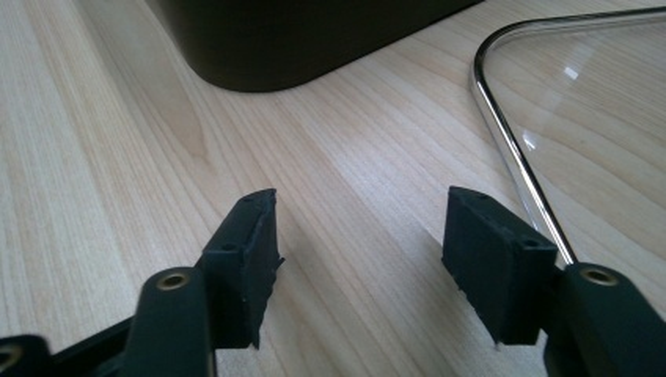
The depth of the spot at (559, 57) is 0.153 m.
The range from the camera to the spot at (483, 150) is 0.128 m.
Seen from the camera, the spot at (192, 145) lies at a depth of 0.136 m.
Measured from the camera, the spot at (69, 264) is 0.111 m away.
